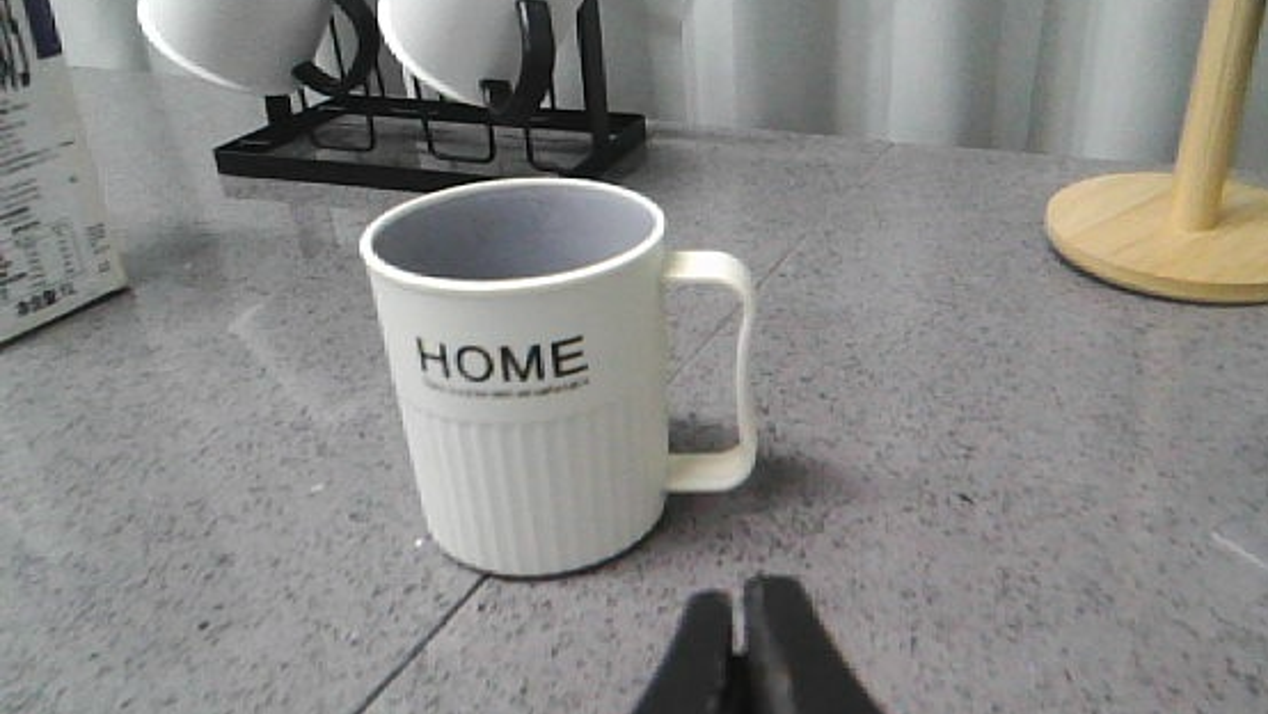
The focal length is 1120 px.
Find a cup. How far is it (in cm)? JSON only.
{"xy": [516, 289], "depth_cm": 27.4}
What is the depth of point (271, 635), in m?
0.310
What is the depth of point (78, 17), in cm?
92.1
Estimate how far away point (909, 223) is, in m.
0.570
